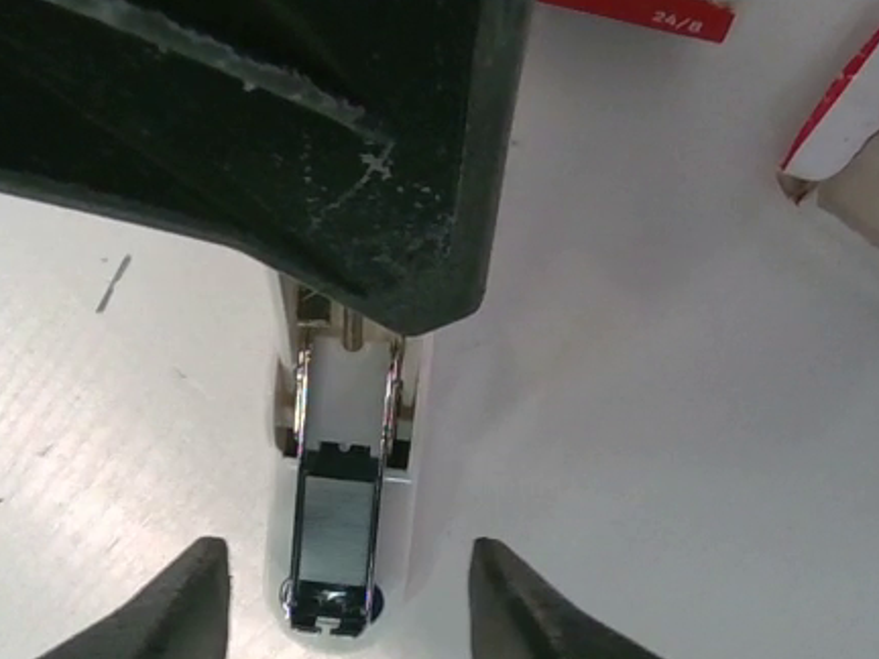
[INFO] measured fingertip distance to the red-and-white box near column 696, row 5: 10.6cm
